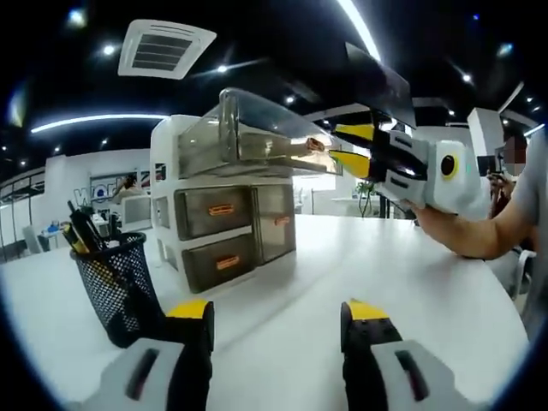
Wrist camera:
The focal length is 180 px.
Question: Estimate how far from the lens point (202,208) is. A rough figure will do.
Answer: 0.20 metres

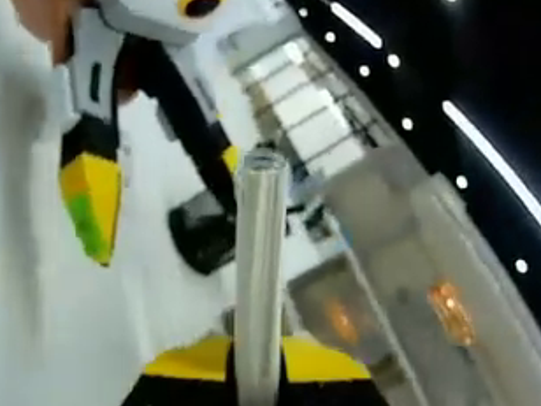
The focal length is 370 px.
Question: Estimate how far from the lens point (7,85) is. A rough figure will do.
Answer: 0.19 metres

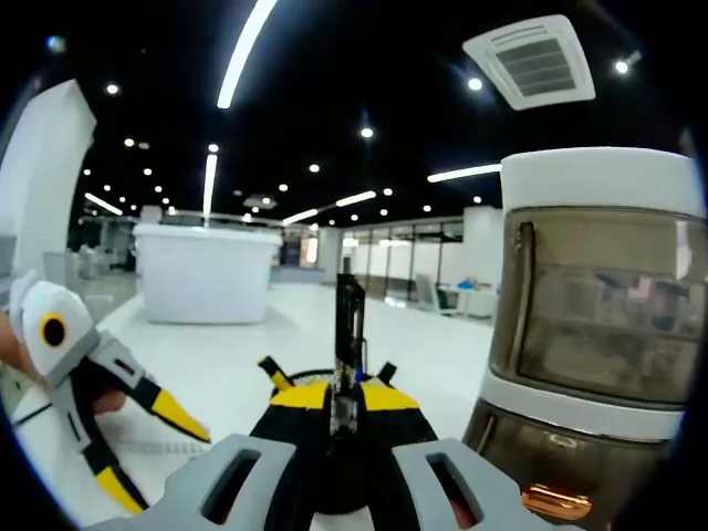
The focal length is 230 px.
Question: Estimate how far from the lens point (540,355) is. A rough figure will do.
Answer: 0.05 metres

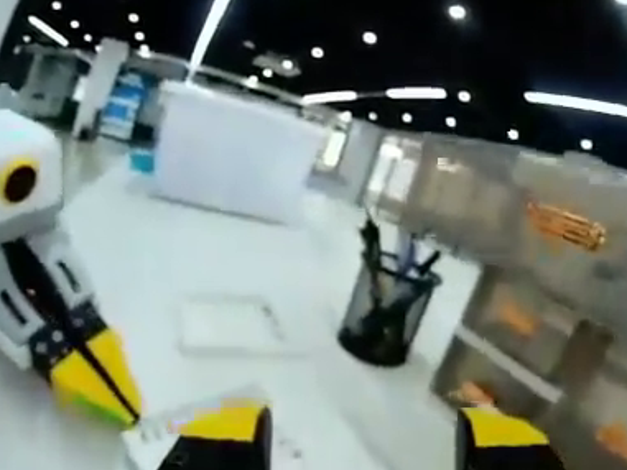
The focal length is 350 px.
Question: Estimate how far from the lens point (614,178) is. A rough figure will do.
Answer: 0.09 metres

